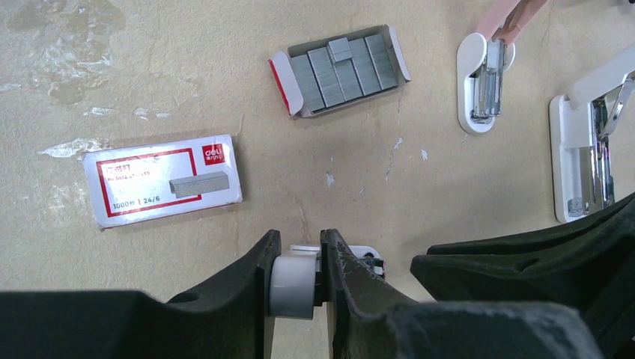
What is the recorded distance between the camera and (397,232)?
217 millimetres

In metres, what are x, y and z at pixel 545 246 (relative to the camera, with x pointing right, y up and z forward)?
(0.093, -0.027, 0.133)

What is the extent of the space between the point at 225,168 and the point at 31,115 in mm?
95

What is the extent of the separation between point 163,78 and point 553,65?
0.956ft

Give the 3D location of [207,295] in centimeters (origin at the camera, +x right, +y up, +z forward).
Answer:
(-2.6, -2.6, 7.2)

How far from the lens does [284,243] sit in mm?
193

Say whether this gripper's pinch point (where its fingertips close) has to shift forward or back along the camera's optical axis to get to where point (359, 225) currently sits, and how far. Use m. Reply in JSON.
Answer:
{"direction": "forward", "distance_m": 0.060}

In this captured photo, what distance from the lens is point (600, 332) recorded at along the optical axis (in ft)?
0.30

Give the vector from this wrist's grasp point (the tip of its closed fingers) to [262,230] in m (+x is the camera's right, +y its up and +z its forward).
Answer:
(-0.027, -0.003, 0.041)

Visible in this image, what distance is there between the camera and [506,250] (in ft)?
0.48

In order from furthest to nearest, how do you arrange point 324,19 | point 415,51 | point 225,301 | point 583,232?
point 415,51 > point 324,19 > point 583,232 > point 225,301

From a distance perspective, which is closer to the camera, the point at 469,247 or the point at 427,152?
the point at 469,247

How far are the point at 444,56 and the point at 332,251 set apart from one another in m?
0.18

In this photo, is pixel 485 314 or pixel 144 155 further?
pixel 144 155

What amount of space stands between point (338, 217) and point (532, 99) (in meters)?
0.19

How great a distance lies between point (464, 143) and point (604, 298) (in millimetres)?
160

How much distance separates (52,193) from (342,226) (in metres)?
0.15

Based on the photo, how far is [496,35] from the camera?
0.21m

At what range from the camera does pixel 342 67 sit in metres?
0.20

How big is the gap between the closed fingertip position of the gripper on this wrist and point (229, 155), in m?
0.06

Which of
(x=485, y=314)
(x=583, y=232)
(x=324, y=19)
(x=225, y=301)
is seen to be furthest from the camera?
(x=324, y=19)

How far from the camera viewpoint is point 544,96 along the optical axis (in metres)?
0.26

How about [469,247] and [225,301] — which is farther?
[469,247]

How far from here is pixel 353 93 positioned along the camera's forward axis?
7.83 inches

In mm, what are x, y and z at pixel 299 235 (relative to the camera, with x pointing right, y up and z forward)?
(-14, -32, 196)

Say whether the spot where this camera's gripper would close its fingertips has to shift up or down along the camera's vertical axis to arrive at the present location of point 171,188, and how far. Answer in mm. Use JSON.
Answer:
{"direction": "up", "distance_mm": 22}

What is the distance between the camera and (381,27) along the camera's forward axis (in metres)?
0.20
